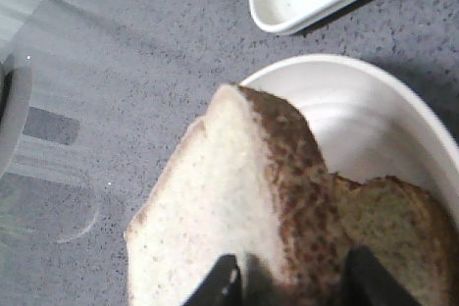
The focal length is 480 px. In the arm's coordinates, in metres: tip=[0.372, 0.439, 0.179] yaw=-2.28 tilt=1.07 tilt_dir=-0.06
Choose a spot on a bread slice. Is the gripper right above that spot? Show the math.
Bread slice: pixel (244, 186)
Going straight down, the gripper lands at: (433, 304)
Offset right in the image ≈ 0.003 m
Offset up in the image ≈ 0.021 m
Image right, in the arm's axes = (cos(yaw), sin(yaw)) = (cos(-2.28), sin(-2.28)) = (-0.651, -0.759)
Image up, in the arm's axes = (-sin(yaw), cos(yaw)) = (0.759, -0.651)
Move = offset right × image right + offset up × image up = 0.003 × (-0.651, -0.759) + 0.021 × (0.759, -0.651) = (0.014, -0.016) m
Target = tip + move = (0.372, 0.439) + (0.014, -0.016) = (0.386, 0.423) m
Distance to move = √(0.014² + (-0.016)²) = 0.021 m
Lined up (within 0.02 m)? 0.021 ≥ 0.02, so no
